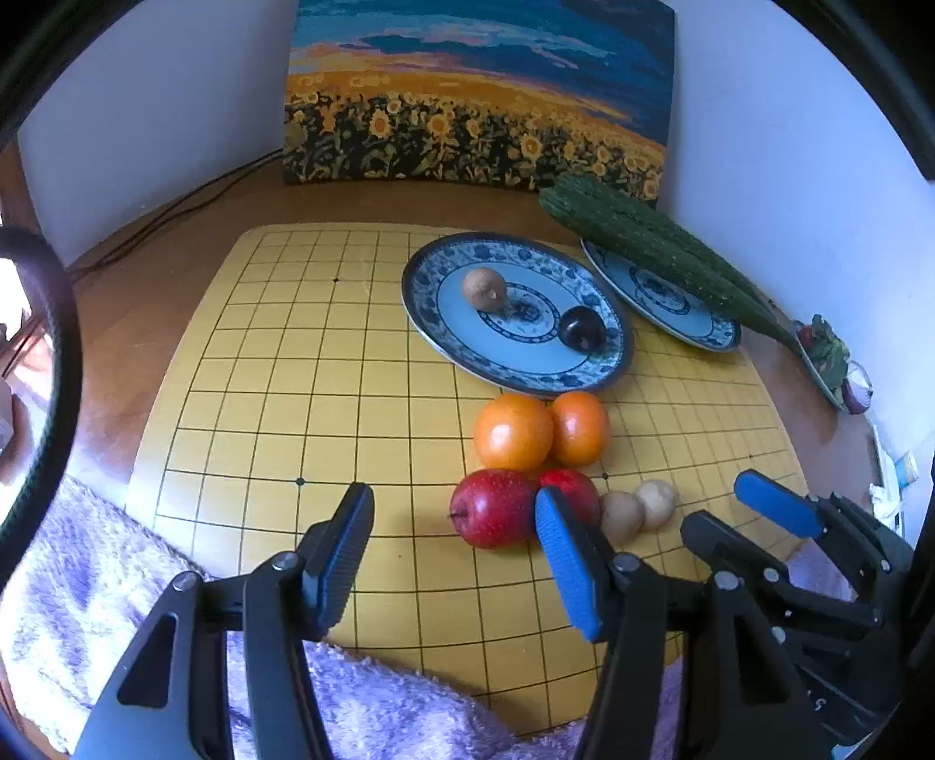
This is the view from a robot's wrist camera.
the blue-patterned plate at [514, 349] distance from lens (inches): 7.7
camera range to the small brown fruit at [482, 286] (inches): 7.5
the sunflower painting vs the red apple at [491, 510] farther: sunflower painting
